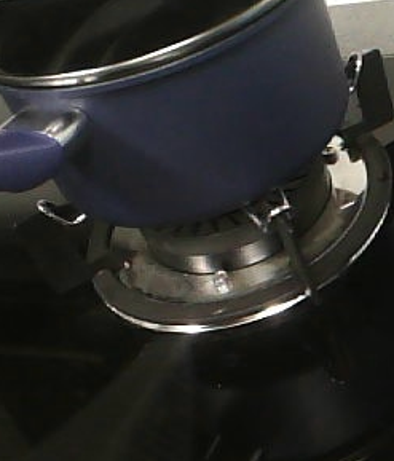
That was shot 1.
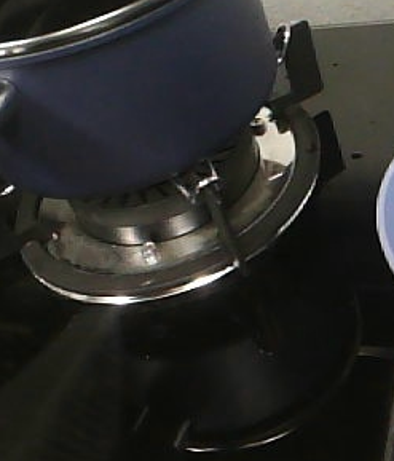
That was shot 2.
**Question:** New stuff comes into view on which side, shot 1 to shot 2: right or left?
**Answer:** Right.

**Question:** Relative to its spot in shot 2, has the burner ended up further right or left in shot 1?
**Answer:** Right.

